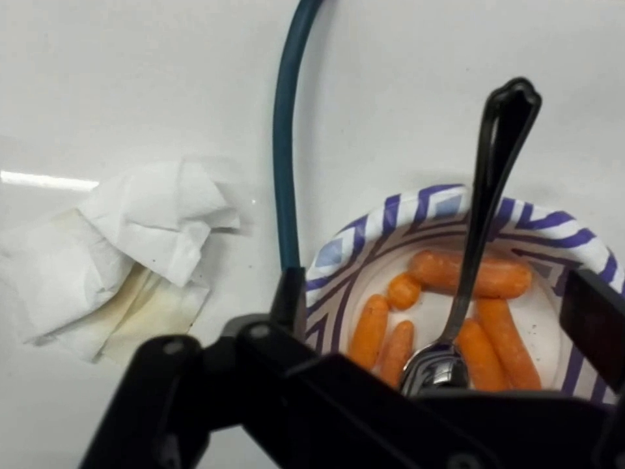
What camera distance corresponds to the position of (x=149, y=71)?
224 mm

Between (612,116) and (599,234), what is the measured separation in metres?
0.051

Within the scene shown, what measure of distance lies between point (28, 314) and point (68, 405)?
0.174 ft

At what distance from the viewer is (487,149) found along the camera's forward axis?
0.150 meters

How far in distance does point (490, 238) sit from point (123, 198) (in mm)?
156

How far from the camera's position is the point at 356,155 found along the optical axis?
0.705 ft

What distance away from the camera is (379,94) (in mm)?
210

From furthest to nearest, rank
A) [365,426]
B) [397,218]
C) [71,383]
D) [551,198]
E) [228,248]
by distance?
[71,383] → [228,248] → [551,198] → [397,218] → [365,426]

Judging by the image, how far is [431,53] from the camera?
0.670 feet

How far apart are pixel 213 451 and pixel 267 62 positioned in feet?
0.629

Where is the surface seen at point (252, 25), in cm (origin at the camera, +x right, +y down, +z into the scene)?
(-2.6, -9.3, 21.4)

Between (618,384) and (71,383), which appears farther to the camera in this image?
(71,383)

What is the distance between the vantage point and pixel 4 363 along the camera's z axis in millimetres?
257

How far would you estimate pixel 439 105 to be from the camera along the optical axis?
20.7 centimetres

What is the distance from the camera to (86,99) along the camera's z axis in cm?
23.0

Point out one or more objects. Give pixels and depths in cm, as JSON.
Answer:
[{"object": "teal hose", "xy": [284, 150], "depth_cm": 20.0}, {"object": "shallow paper bowl", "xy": [573, 228], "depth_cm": 17.2}, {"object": "silver spoon", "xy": [477, 238], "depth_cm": 17.2}, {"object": "crumpled white napkin", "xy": [151, 221], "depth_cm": 20.9}]

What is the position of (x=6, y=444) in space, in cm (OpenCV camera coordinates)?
(-16.1, 11.1, 26.5)

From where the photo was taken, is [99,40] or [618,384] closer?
[618,384]
